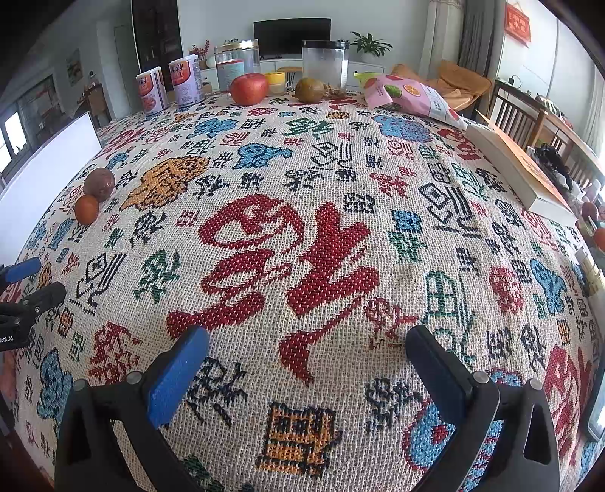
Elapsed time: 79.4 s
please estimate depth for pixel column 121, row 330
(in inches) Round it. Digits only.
4
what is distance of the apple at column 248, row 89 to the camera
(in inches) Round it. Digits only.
12
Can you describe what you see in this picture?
A table covered with a cloth patterned with colourful Chinese-style characters holds fruit, canisters, jars, a pink bag and a box, with gripper fingers in the foreground and a living space behind.
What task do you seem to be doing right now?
Unclear; perhaps handling items on a table
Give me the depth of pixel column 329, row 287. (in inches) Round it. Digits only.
5
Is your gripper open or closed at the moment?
Open
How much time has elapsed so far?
79.4 s
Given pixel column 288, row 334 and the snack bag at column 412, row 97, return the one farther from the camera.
snack bag at column 412, row 97
